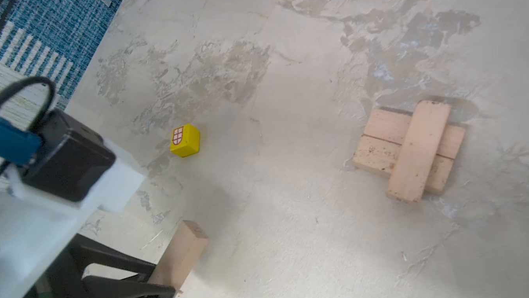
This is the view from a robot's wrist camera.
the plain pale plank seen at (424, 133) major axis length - 3.0 in
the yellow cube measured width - 1.3 in
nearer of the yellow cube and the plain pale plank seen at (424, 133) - the plain pale plank
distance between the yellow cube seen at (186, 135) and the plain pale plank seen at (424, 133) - 10.2 in
